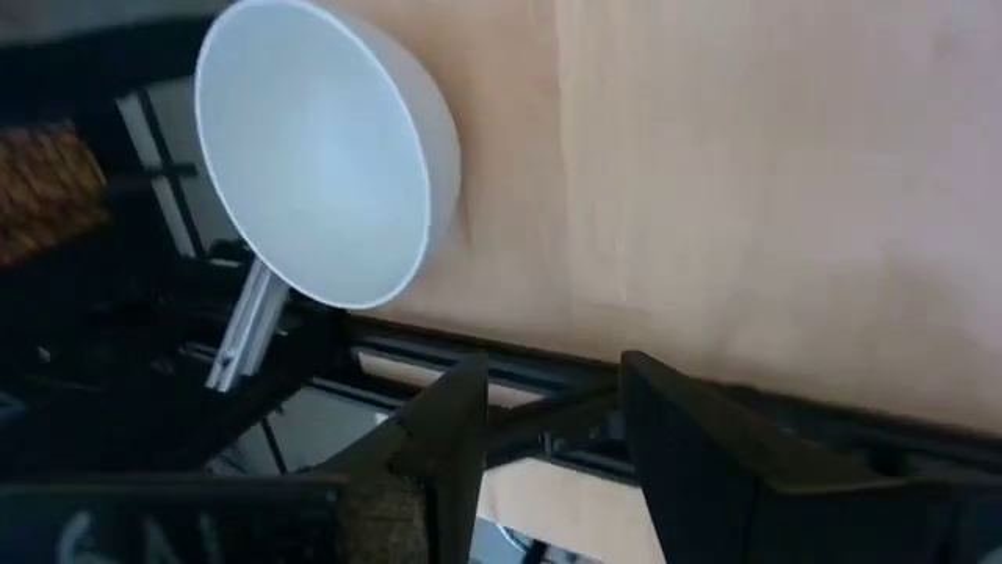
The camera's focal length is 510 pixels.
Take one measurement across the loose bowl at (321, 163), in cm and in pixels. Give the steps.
True span ~ 15.3 cm
Edges: (209, 30), (430, 250)
Span in the image = sqrt((430 - 209)**2 + (250 - 30)**2) = 312 px
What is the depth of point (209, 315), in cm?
48.5
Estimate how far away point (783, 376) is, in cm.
25.4
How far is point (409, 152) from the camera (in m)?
0.302
